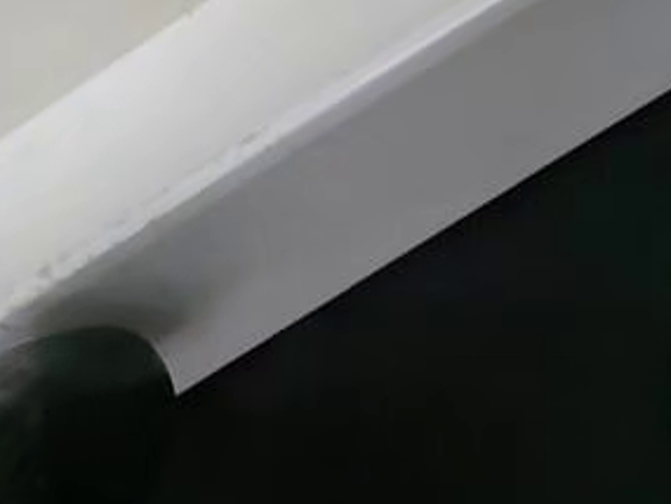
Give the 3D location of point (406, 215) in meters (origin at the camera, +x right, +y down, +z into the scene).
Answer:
(0.008, -0.004, 0.108)

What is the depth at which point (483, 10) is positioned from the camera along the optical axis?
85 mm

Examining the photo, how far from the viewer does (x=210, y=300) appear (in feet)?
0.33

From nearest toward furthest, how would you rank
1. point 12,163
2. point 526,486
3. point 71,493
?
point 71,493 < point 526,486 < point 12,163

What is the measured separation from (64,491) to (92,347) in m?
0.02

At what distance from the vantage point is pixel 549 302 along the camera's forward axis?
0.11m

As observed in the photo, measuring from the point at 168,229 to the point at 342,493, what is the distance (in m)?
0.04

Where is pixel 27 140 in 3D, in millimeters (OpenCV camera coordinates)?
(-51, -18, 162)

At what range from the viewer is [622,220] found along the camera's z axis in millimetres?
108

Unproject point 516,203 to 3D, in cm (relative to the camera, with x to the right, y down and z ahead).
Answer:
(2.1, -0.6, 11.3)

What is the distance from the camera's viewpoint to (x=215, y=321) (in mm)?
103

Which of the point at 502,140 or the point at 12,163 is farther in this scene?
the point at 12,163

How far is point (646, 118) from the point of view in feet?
0.37

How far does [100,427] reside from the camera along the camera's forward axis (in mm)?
78

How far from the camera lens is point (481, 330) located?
0.350 feet

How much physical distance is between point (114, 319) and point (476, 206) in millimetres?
44

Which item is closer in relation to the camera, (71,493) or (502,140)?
(71,493)

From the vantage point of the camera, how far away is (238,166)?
8.7 centimetres

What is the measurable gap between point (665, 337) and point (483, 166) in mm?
27

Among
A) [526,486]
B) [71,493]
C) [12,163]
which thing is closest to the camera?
[71,493]

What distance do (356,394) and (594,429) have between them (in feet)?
0.09
